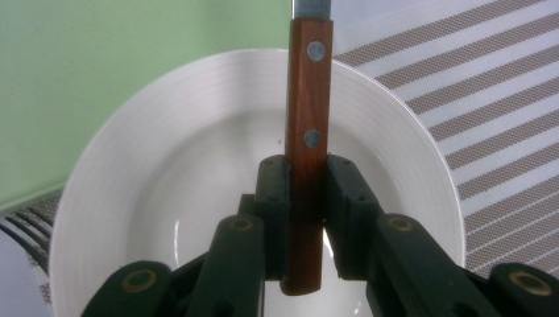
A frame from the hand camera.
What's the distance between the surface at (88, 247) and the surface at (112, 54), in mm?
Somewhere around 108 millimeters.
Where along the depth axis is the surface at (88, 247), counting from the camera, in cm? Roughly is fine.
Around 14 centimeters.
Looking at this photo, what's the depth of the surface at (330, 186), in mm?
Estimated at 91 millimeters.
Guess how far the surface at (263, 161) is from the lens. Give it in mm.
97 millimeters from the camera.
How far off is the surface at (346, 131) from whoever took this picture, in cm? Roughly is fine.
16 centimeters.
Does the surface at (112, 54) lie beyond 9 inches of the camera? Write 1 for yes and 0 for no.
0
